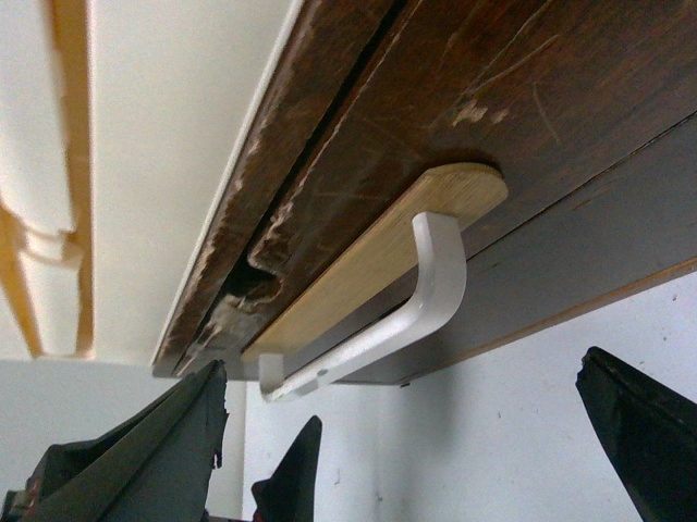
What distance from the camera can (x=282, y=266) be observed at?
0.526ft

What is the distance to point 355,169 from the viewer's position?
0.113m

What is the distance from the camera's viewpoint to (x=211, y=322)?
208 millimetres

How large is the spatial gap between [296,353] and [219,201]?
14.3cm

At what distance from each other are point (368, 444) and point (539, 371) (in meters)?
0.221

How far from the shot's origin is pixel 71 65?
9.0 cm

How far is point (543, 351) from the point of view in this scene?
27.1cm

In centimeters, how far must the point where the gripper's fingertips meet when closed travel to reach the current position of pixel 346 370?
7.2

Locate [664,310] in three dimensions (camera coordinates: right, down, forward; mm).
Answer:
(156, 22, 212)

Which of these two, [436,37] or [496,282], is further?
[496,282]

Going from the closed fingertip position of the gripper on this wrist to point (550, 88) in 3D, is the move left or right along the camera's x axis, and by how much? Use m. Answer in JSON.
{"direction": "right", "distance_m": 0.037}

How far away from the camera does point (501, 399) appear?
29.5cm

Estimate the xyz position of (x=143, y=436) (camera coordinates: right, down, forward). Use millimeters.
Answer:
(-35, 29, 74)

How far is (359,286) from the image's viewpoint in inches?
6.88

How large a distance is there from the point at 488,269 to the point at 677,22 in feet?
0.360

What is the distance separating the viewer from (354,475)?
0.448 metres

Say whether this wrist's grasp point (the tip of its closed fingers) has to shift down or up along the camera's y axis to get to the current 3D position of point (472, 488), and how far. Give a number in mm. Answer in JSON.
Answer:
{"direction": "down", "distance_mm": 137}

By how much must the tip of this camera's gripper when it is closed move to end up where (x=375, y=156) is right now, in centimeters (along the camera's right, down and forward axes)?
(-0.1, -5.0, 0.9)

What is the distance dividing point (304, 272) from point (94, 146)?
3.17 inches

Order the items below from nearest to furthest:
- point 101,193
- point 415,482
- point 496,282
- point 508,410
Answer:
point 101,193 < point 496,282 < point 508,410 < point 415,482

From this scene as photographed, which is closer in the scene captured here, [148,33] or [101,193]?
[148,33]

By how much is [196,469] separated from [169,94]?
80 millimetres

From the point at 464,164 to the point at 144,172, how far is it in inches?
3.40

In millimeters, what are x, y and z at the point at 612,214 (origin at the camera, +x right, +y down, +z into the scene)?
(91, -18, 148)

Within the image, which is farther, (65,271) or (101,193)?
(65,271)

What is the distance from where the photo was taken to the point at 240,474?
0.727 m

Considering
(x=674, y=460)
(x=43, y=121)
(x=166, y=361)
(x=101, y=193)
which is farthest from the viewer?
(x=166, y=361)
